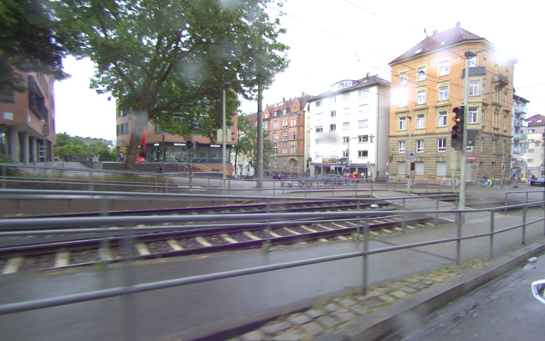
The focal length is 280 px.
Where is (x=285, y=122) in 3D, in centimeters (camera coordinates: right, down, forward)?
(298, -1254, 7276)

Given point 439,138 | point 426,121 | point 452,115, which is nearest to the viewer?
point 452,115

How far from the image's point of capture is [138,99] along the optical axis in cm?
1663

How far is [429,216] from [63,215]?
1188 centimetres

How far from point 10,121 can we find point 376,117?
49.4 meters

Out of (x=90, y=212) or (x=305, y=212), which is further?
(x=305, y=212)

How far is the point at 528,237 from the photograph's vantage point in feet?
22.2

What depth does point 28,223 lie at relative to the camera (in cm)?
716

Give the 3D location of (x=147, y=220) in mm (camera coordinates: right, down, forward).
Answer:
(-3560, 1297, 7818)

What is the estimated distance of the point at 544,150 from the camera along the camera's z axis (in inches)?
3127

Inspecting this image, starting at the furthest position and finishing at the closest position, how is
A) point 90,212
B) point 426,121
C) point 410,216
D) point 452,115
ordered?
point 426,121
point 410,216
point 452,115
point 90,212

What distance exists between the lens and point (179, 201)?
35.5ft

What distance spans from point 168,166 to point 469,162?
1520 inches

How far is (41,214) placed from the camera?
7.65 meters

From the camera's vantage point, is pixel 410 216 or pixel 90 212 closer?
pixel 90 212

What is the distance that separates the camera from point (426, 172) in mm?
43443

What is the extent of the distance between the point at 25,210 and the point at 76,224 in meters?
2.84

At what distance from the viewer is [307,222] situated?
352 inches

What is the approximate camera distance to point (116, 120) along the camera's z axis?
2086 inches

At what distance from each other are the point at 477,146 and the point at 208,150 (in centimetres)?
4081

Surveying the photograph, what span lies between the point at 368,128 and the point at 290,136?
22.5 m

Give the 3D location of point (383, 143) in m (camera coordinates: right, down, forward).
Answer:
(20.69, -5.38, 52.97)

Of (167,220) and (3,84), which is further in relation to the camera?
(3,84)
